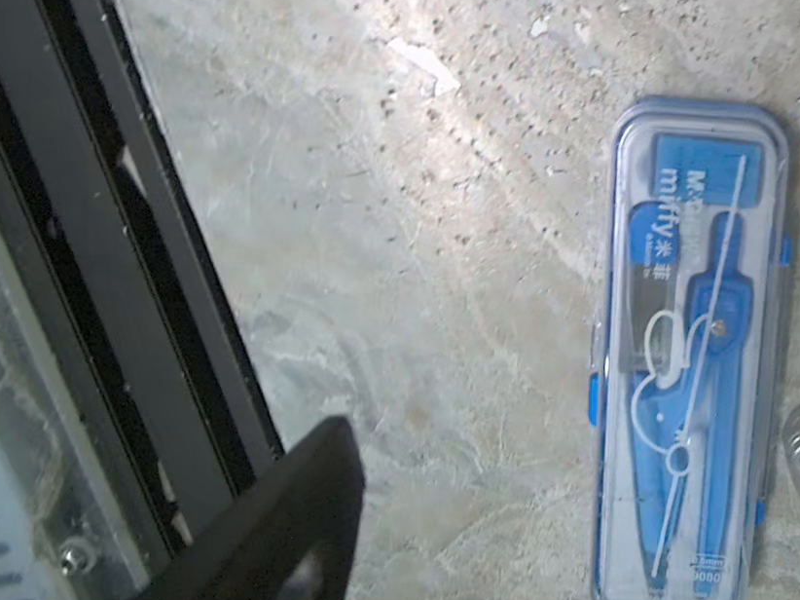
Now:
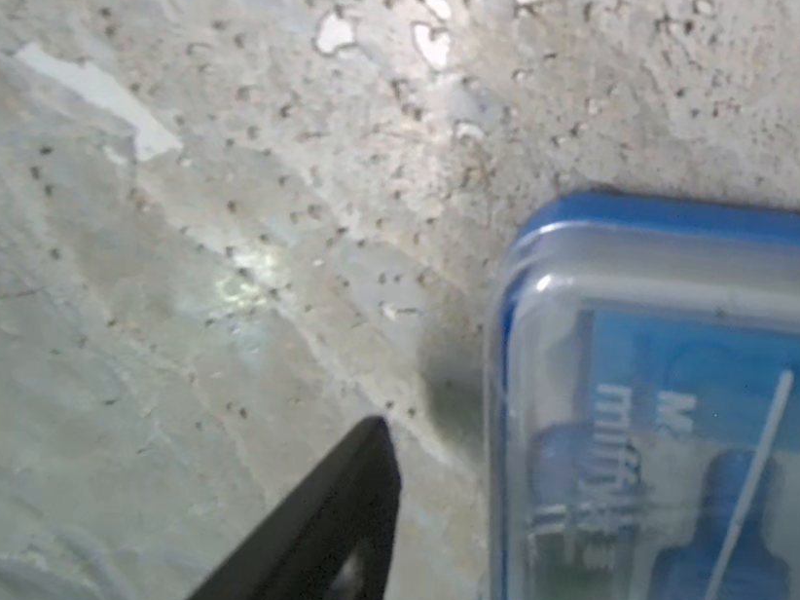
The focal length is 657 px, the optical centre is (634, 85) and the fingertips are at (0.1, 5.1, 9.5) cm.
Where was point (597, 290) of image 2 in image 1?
[659, 126]
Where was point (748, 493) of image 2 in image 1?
[728, 234]
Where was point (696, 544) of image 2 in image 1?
[706, 270]
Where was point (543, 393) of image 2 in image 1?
[635, 184]
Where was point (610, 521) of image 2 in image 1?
[665, 256]
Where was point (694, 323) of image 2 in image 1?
[702, 137]
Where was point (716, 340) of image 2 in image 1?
[712, 146]
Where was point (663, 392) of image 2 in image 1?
[689, 180]
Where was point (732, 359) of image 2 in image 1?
[719, 156]
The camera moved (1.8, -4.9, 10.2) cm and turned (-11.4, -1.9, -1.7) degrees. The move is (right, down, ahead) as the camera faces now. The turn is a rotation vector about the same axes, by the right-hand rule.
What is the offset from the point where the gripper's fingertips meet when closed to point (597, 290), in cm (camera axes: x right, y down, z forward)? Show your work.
Same point in image 1: (659, 126)
Lens distortion: small
Without the rotation = (659, 126) rotated by (11.4, 1.9, 1.7) degrees = (682, -4)
Shift in y = -4 - 290 = -294 px
Pixels from centre = -4 - 85 = -89 px
Depth = (focal length · move down - pixels from centre · move ahead) / shift = (657 · (-4.9) - (-89) · 10.2) / (-294) = (-3219.3 - (-907.8)) / (-294) = -2311.5 / (-294) = 7.9 cm
Right of the camera ≈ -0.4 cm
Down from the camera ≈ 2.3 cm
Offset = (right, down, depth) - fingertips = (-0.4, 2.3, 7.9) - (0.1, 5.1, 9.5) = (-0.5, -2.8, -1.6) cm
Between the fingers? no
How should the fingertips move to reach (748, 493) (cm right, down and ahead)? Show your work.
Same point in image 1: (728, 234)
Lens distortion: small
Without the rotation = (728, 234) rotated by (11.4, 1.9, 1.7) degrees = (745, 104)
Shift in y = 104 - 493 = -389 px
Pixels from centre = 104 - 85 = 19 px
Depth = (focal length · move down - pixels from centre · move ahead) / shift = (657 · (-4.9) - 19 · 10.2) / (-389) = (-3219.3 - 193.8) / (-389) = -3413.1 / (-389) = 8.8 cm
Right of the camera ≈ 1.5 cm
Down from the camera ≈ 5.1 cm
Offset = (right, down, depth) - fingertips = (1.5, 5.1, 8.8) - (0.1, 5.1, 9.5) = (1.4, 0.0, -0.7) cm
Between the fingers? yes
